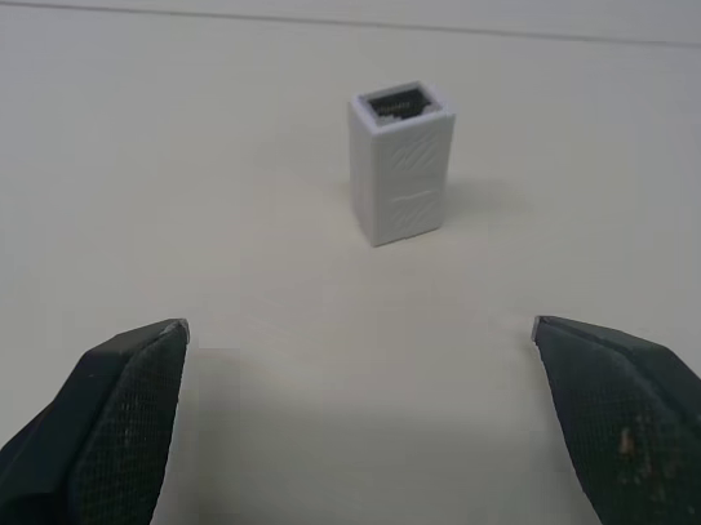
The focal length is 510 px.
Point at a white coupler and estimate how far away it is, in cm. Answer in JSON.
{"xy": [402, 165], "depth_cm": 10.9}
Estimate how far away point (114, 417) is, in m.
0.07
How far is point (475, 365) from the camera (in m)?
0.11
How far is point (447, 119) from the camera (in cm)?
10.3
